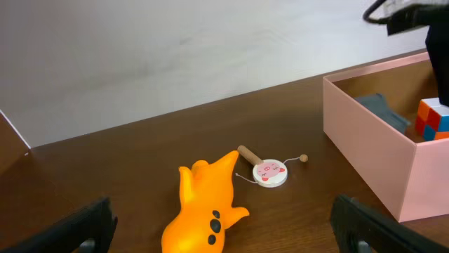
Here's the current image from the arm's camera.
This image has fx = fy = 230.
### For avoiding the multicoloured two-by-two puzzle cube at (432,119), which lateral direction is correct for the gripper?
left

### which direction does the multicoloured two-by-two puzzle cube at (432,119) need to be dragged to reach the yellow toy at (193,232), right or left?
left

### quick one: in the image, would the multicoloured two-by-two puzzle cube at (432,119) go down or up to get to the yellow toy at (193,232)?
down

